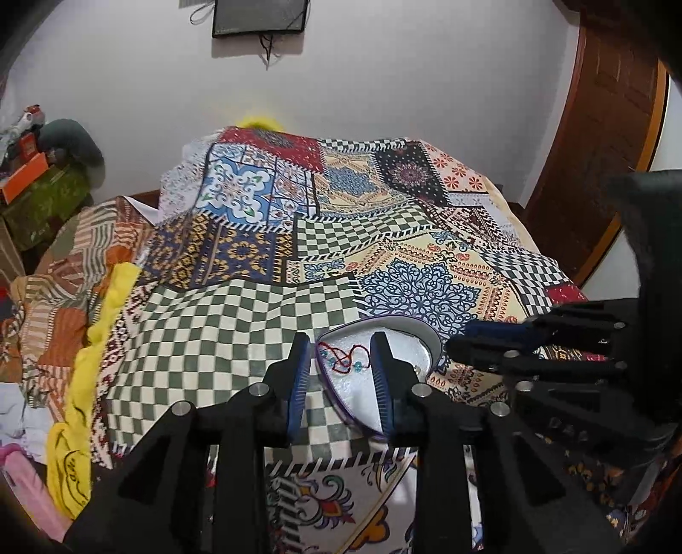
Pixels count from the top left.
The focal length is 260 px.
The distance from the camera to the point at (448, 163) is 62 cm.
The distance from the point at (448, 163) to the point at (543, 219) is 163 cm.
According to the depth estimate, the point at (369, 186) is 56 cm from the camera.
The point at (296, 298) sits 26 cm from the camera.
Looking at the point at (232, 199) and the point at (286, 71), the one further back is the point at (286, 71).
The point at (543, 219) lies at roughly 158 cm from the camera.
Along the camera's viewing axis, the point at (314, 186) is 49 cm out.
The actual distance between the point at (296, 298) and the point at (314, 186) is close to 30 cm.
